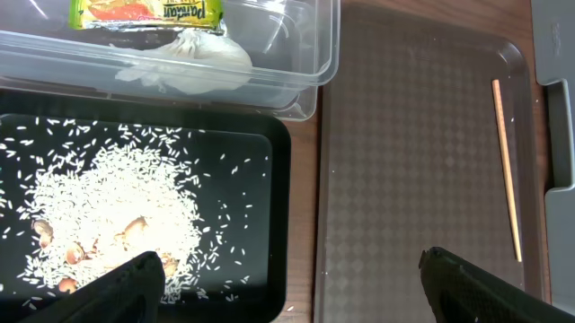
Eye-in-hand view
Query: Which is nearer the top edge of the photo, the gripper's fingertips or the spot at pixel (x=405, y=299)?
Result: the gripper's fingertips
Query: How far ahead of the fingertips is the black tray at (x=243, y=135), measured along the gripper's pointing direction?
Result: 214mm
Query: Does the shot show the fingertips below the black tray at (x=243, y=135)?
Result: yes
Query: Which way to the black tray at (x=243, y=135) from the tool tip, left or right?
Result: left
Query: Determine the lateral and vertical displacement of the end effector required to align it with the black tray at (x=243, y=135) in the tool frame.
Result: 48mm left; 37mm down
